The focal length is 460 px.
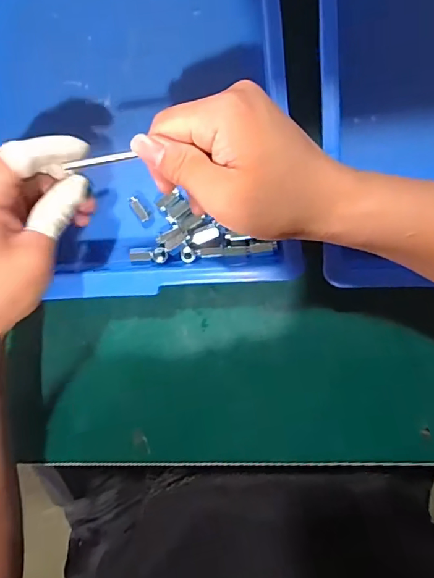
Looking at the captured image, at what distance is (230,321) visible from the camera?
0.376m

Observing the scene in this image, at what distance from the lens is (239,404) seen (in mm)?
385

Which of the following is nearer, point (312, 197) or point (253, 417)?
point (312, 197)

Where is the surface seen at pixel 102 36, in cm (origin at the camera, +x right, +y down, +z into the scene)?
(-9.5, -20.8, 34.9)

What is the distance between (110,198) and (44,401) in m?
0.173

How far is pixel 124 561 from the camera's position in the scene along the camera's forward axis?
457mm

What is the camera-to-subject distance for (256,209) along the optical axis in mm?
242

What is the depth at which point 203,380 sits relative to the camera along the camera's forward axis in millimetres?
386

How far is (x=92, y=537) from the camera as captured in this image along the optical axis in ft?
1.712

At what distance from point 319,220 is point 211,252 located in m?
0.121

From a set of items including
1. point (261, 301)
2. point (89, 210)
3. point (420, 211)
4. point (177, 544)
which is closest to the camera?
point (420, 211)

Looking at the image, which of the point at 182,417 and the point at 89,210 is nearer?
the point at 89,210

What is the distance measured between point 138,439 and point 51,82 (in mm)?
298

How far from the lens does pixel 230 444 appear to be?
0.391 m

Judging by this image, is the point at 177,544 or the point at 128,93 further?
the point at 177,544

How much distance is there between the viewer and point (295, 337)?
1.205 feet

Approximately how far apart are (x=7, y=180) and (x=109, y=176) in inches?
3.94

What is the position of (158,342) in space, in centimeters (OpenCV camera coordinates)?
(-4.7, 3.9, 38.7)

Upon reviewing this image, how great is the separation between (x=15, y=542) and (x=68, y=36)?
38.7 cm

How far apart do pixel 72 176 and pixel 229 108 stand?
12.7cm

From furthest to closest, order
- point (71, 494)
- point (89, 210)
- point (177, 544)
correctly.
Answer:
point (71, 494) → point (177, 544) → point (89, 210)

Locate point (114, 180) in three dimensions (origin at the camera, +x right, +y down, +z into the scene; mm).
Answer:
(-82, -89, 362)

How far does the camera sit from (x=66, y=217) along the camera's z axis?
29.9cm
